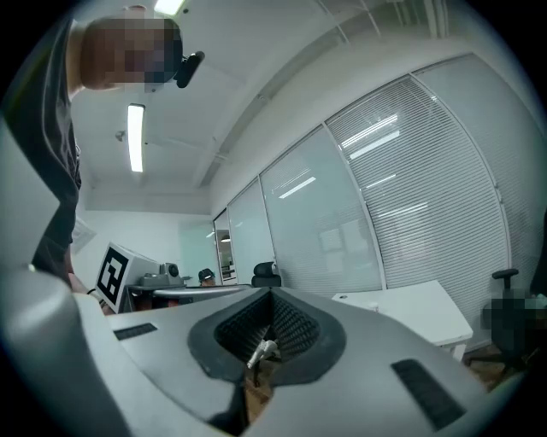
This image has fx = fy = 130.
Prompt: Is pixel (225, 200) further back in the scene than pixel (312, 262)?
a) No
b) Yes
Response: b) Yes

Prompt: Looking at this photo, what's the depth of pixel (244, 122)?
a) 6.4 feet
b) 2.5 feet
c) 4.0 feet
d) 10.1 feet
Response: a) 6.4 feet

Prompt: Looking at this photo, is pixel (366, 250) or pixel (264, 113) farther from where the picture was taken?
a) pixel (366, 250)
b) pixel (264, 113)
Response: b) pixel (264, 113)

